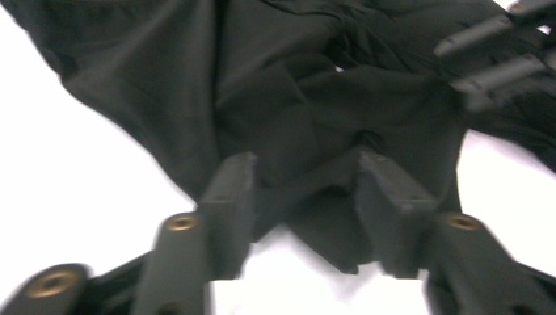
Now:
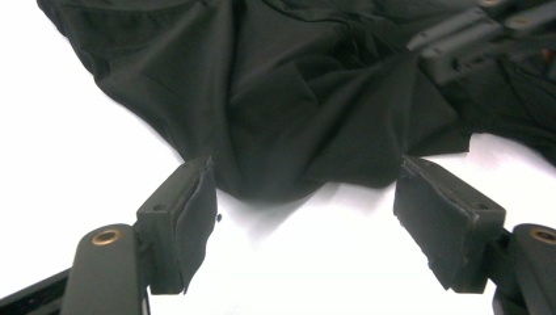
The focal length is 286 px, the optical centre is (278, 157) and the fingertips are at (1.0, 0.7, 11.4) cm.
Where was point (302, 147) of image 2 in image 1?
[294, 155]
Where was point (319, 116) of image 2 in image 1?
[309, 119]
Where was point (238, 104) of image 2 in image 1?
[225, 108]
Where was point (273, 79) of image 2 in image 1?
[262, 81]
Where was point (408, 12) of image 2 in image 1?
[400, 3]
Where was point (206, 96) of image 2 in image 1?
[189, 98]
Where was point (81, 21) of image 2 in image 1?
[44, 13]
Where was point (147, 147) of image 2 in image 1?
[123, 155]
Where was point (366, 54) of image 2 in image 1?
[359, 51]
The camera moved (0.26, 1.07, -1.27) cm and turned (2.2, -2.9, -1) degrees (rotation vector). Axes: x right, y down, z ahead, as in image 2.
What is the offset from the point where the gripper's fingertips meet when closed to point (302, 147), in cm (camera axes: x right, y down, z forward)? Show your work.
Match in image 1: (294, 155)
Lens distortion: small
Without the rotation = (294, 155) rotated by (-2.2, 2.9, 1) degrees = (309, 166)
Shift in y = 166 - 147 = 19 px
Pixels from centre = 166 - 157 = 9 px
Depth = (focal length * move down - pixels from centre * move ahead) / shift = (286 * 1.07 - 9 * (-1.27)) / 19 = (306.02 - (-11.43)) / 19 = 317.45 / 19 = 16.7 cm
Right of the camera = (x - centre x) * depth / focal length = (302 - 278) * 16.7 / 286 = 1.4 cm
Down from the camera = (y - centre y) * depth / focal length = (147 - 157) * 16.7 / 286 = -0.6 cm
Offset = (right, down, depth) - fingertips = (1.4, -0.6, 16.7) - (1.0, 0.7, 11.4) = (0.4, -1.3, 5.3) cm
If I closed now, would that point be between the fingertips? no
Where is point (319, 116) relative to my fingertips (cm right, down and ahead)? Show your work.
Match in image 1: (309, 119)
Lens distortion: small
Without the rotation = (309, 119) rotated by (-2.2, 2.9, 1) degrees = (324, 131)
Shift in y = 131 - 116 = 15 px
Pixels from centre = 131 - 157 = -26 px
Depth = (focal length * move down - pixels from centre * move ahead) / shift = (286 * 1.07 - (-26) * (-1.27)) / 15 = (306.02 - 33.02) / 15 = 273 / 15 = 18.2 cm
Right of the camera = (x - centre x) * depth / focal length = (319 - 278) * 18.2 / 286 = 2.6 cm
Down from the camera = (y - centre y) * depth / focal length = (116 - 157) * 18.2 / 286 = -2.6 cm
Offset = (right, down, depth) - fingertips = (2.6, -2.6, 18.2) - (1.0, 0.7, 11.4) = (1.6, -3.3, 6.8) cm
If I closed now, would that point be between the fingertips? no
